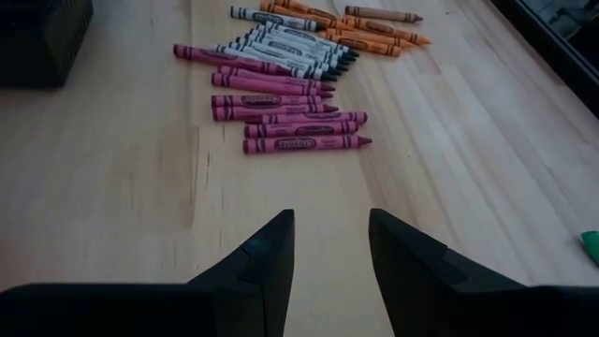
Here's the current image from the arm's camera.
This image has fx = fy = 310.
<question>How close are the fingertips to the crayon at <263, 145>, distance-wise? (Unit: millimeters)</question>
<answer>Estimated at 100mm.</answer>
